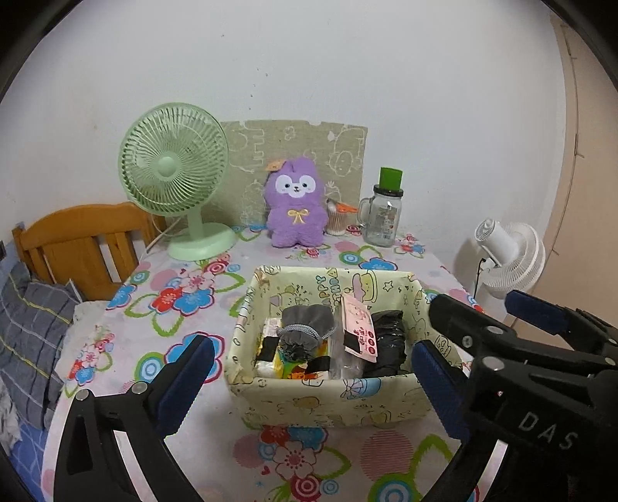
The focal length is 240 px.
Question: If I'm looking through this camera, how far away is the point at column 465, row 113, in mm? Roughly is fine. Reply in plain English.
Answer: Depth: 513 millimetres.

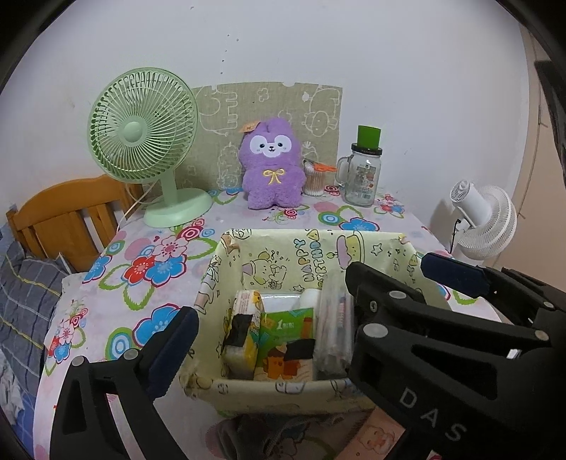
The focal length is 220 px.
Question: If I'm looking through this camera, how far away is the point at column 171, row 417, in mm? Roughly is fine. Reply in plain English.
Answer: Depth: 141 millimetres.

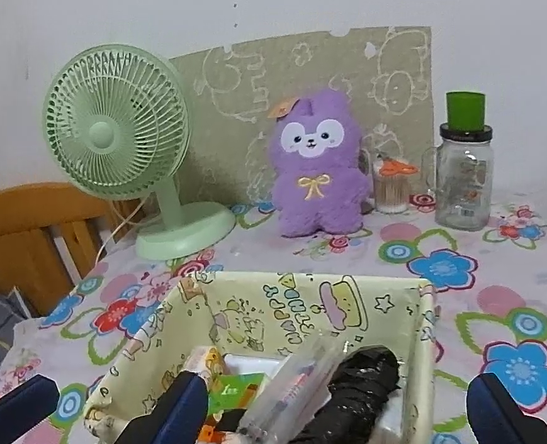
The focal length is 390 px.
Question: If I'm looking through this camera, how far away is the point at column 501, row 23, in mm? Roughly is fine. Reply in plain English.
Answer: Depth: 478 millimetres.

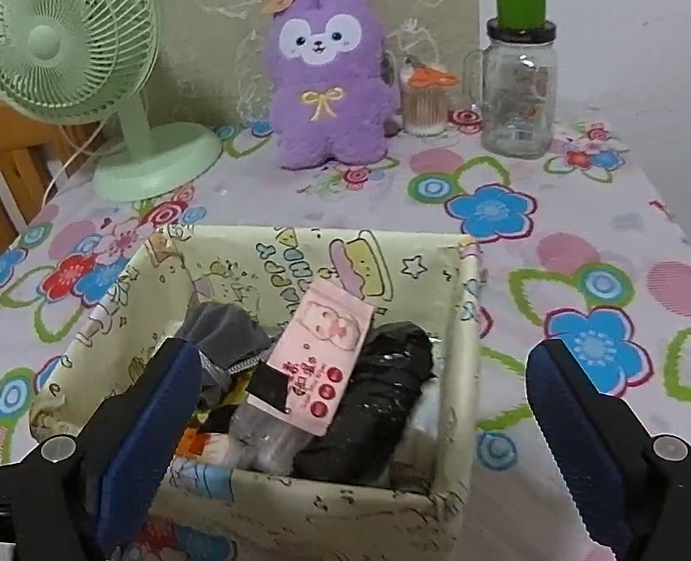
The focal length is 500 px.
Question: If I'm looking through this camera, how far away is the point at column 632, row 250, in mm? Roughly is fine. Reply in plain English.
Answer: Depth: 375 millimetres.

